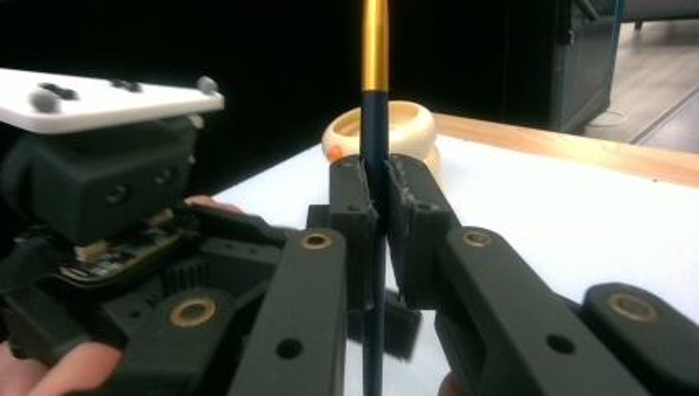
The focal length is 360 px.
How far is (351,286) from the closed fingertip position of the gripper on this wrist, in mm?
36

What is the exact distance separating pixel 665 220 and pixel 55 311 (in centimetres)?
36.7

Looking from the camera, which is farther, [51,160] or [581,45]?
[581,45]

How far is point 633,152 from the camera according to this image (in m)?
0.393

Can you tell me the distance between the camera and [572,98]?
61.35 inches

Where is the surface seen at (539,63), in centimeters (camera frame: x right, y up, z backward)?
(71.0, 49.8, -132.3)

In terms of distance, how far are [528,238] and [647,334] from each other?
0.847ft

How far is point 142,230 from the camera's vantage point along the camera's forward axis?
13.8 cm

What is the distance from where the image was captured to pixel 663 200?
0.290m

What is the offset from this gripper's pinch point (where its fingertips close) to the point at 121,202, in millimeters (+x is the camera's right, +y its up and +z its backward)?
(-89, 5, -13)

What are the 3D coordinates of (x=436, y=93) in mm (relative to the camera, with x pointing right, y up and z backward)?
(340, 407, -1396)

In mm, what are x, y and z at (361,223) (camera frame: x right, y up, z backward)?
(3, -5, -76)

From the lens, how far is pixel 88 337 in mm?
101

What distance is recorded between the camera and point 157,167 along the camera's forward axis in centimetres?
13.4

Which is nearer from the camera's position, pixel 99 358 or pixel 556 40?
pixel 99 358

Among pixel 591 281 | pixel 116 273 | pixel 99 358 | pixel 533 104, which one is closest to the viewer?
pixel 99 358

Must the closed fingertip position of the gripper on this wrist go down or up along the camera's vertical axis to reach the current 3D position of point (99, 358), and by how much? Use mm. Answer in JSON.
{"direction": "down", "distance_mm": 35}

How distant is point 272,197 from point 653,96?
98.07 inches

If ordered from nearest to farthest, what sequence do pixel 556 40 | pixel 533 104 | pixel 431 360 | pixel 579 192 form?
pixel 431 360 → pixel 579 192 → pixel 556 40 → pixel 533 104

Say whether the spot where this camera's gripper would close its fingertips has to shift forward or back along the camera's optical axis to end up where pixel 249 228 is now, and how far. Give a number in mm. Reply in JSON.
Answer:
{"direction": "forward", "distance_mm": 42}

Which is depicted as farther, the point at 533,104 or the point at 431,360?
the point at 533,104

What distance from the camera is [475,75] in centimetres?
135.6

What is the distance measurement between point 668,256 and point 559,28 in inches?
52.58

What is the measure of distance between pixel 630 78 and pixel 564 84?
1.303m

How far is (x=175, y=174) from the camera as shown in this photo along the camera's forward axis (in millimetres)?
145

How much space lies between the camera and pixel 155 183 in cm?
13.7

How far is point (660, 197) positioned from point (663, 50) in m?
3.253
